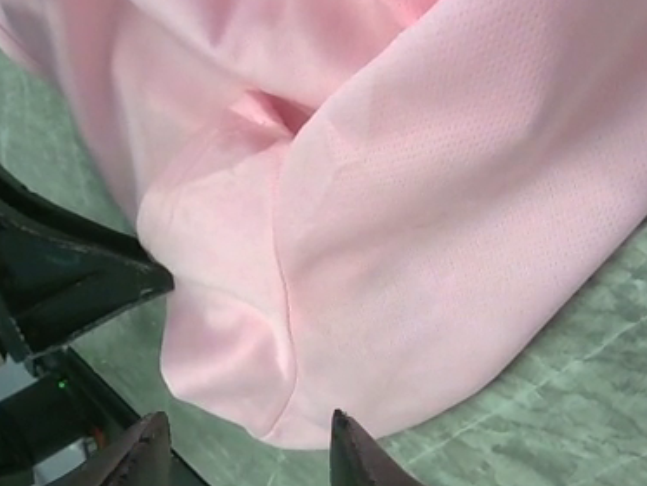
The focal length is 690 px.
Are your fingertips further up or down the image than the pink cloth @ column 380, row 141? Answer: down
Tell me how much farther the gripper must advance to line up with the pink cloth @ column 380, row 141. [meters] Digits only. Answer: 0.07
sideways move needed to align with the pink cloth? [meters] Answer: right: 0.03
